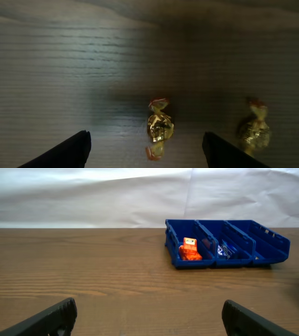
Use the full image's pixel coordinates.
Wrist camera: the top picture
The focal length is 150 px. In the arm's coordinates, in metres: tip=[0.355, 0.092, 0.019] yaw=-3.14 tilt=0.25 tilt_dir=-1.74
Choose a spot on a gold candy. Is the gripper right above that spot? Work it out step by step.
Gold candy: at (160, 127)
Where the gripper would land: (148, 115)
Error right in the image ≈ 0.010 m
Error up in the image ≈ -0.007 m
Image right, in the arm's axes = (cos(yaw), sin(yaw)) = (cos(-3.14), sin(-3.14)) = (-1.000, -0.002)
Image up, in the arm's axes = (-sin(yaw), cos(yaw)) = (0.002, -1.000)
Move = error right · image right + error up · image up = 0.010 · (-1.000, -0.002) + (-0.007) · (0.002, -1.000) = (-0.010, 0.007) m
New position = tip + move = (0.355, 0.092) + (-0.010, 0.007) = (0.345, 0.099) m
Distance to move = √((-0.010)² + 0.007²) = 0.012 m
Lined up (within 0.02 m)? 0.012 < 0.02, so yes
